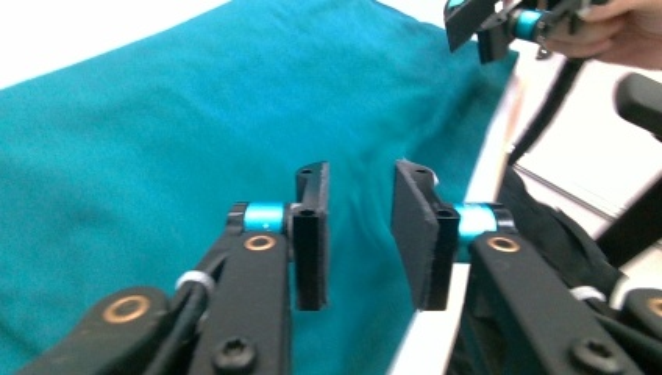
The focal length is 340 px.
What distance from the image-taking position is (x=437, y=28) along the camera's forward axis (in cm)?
33.1

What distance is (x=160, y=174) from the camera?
0.183 meters

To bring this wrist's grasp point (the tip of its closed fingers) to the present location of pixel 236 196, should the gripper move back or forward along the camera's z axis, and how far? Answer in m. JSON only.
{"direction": "forward", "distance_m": 0.076}

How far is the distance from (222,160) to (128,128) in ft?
0.183

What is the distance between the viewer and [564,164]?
3.701 ft

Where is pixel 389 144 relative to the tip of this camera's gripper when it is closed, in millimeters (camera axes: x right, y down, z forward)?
(31, -37, 122)

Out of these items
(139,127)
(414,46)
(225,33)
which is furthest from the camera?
(414,46)

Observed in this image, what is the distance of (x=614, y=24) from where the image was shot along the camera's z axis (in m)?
0.223

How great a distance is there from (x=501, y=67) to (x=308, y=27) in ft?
0.577

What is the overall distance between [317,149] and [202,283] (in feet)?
0.524

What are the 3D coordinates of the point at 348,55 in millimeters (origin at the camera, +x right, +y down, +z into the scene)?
(15, -110, 281)

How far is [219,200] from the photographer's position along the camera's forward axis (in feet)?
0.606

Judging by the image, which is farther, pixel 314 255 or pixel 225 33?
pixel 225 33

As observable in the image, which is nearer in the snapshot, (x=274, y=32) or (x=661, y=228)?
(x=274, y=32)

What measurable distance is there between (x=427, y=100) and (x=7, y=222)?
263mm

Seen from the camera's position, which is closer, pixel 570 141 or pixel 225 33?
pixel 225 33

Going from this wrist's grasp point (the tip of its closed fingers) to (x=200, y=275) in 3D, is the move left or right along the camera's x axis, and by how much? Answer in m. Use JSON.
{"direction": "left", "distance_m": 0.036}

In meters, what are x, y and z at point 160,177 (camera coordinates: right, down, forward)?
(-0.092, -0.005, 0.182)

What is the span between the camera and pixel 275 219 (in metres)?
0.090

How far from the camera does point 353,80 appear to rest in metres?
0.266

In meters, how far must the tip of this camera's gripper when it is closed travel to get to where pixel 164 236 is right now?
0.106

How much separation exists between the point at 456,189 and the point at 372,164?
5.7 cm

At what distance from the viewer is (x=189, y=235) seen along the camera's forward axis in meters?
0.170

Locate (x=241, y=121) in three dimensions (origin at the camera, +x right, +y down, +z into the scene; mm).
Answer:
(-58, -43, 219)

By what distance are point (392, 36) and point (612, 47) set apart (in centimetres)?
16.6

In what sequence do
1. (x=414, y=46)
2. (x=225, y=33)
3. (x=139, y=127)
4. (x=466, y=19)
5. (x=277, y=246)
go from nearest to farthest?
(x=277, y=246)
(x=139, y=127)
(x=466, y=19)
(x=225, y=33)
(x=414, y=46)

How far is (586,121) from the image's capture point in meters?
1.158
